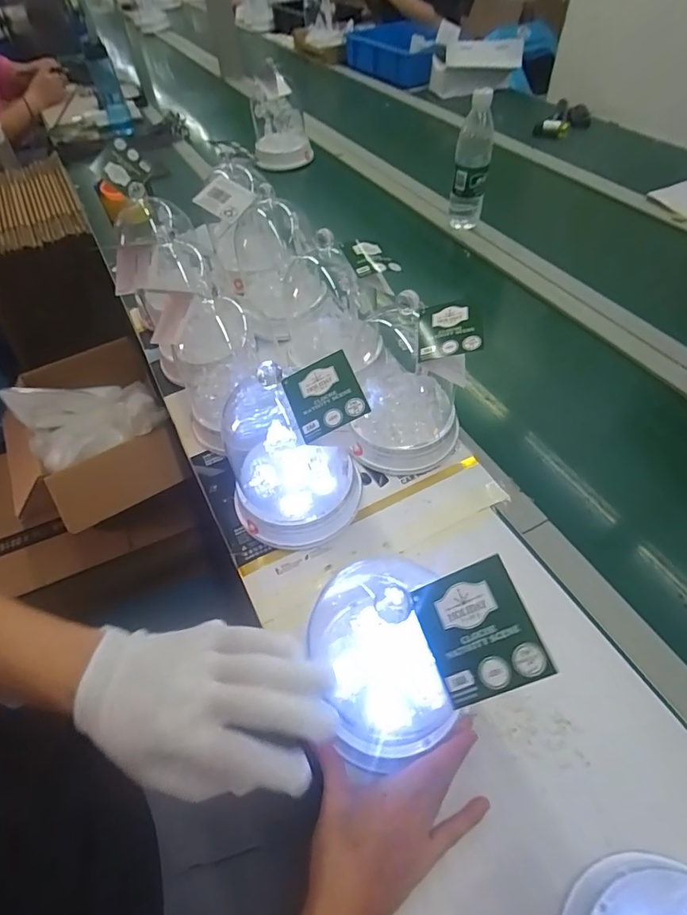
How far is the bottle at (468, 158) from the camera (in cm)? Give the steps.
Opposite edges: (484, 87), (461, 229)
Real size ≈ 27.5 cm
Size in the image = √((484 - 461)² + (229 - 87)²) = 144 px
Focal length ≈ 460 px
Distance = focal length · real size / size in the image = 460 · 27.5 / 144 = 87.8 cm
